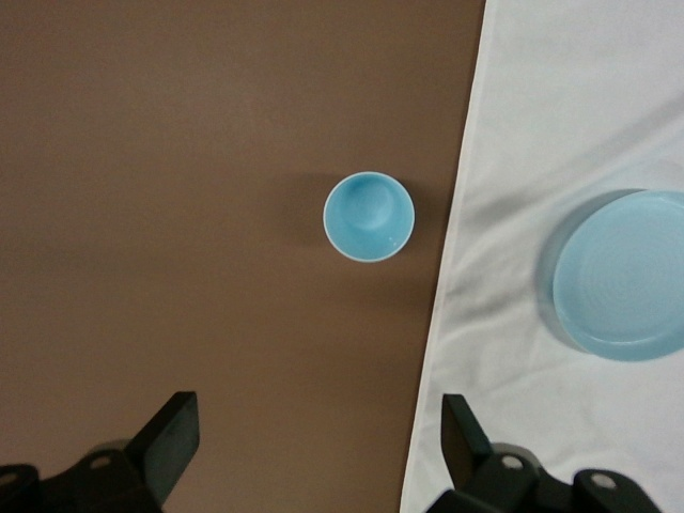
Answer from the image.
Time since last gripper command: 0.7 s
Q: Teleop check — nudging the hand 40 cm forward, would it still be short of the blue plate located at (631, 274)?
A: No
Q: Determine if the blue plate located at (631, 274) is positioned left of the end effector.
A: No
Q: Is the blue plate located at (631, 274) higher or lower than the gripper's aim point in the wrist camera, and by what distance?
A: Up: 2.5 cm
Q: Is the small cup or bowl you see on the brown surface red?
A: No, the small cup or bowl on the brown surface is light blue.
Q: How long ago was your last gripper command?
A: 0.7 s
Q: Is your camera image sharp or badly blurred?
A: Fairly sharp
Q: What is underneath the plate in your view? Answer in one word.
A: Cloth
